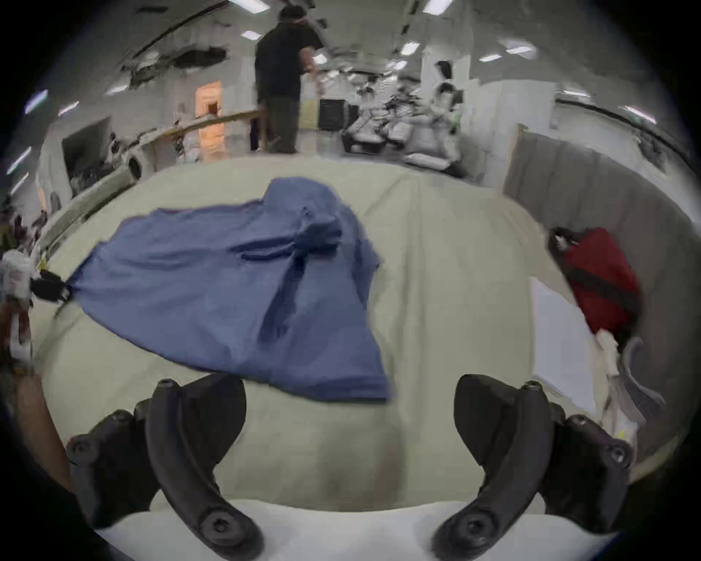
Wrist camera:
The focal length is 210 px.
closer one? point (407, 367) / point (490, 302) Point (407, 367)
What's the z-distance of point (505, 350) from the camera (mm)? 181 mm
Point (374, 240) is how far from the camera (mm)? 312 mm
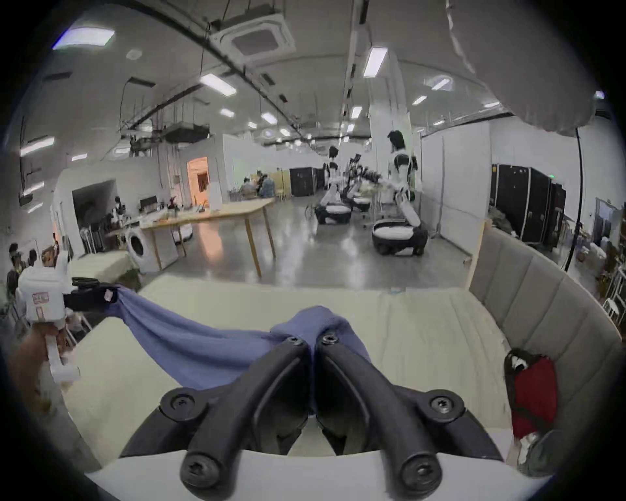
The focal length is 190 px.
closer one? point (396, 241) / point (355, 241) Point (396, 241)
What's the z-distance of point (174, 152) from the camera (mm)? 5530 mm
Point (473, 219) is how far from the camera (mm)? 1772 mm
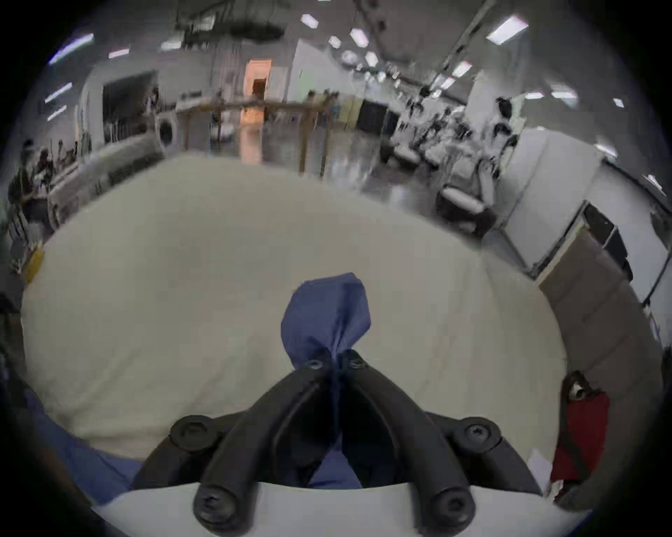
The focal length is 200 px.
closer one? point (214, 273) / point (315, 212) Point (214, 273)
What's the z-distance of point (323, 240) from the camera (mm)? 464 mm
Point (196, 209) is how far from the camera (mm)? 461 mm
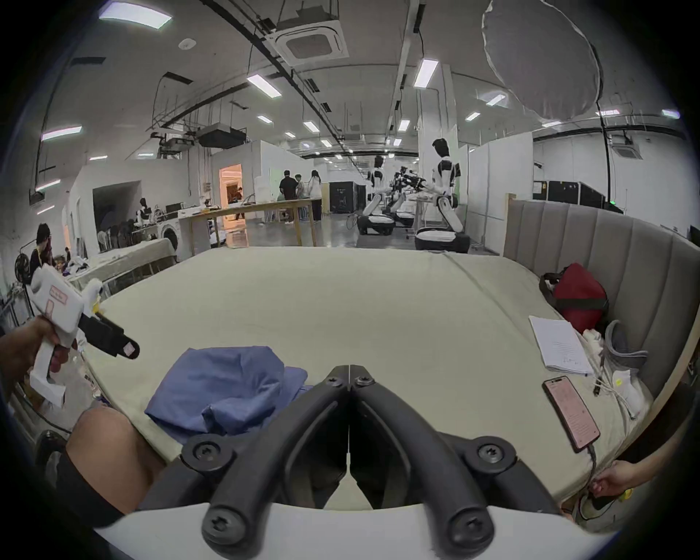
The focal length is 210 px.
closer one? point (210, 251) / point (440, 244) Point (210, 251)
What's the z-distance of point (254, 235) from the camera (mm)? 4902 mm
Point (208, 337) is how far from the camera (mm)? 397 mm
